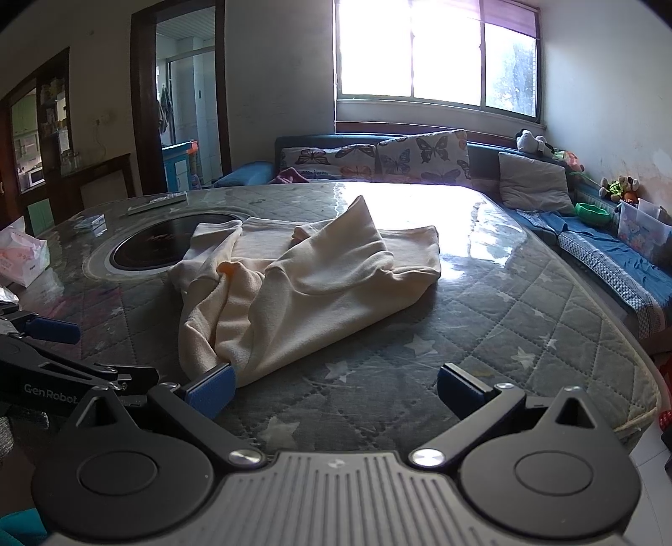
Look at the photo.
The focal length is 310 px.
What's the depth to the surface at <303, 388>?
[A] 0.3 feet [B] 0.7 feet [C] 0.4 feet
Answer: B
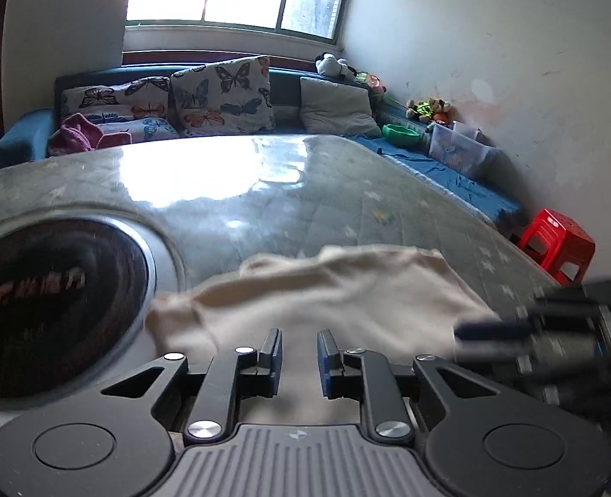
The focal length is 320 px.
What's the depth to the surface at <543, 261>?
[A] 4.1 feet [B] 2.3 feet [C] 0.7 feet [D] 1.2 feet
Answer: A
